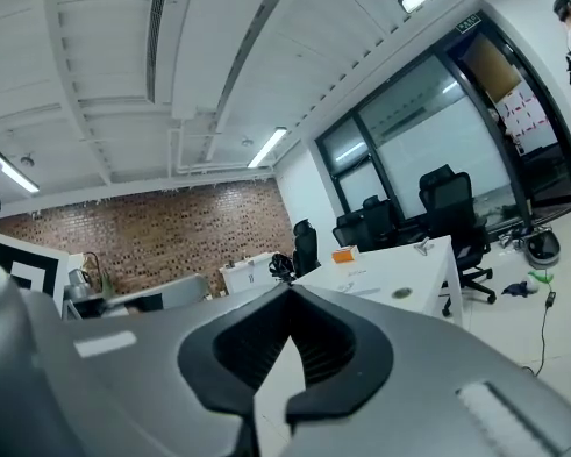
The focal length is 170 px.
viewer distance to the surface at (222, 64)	105cm
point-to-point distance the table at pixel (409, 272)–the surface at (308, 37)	227cm
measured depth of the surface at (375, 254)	98cm
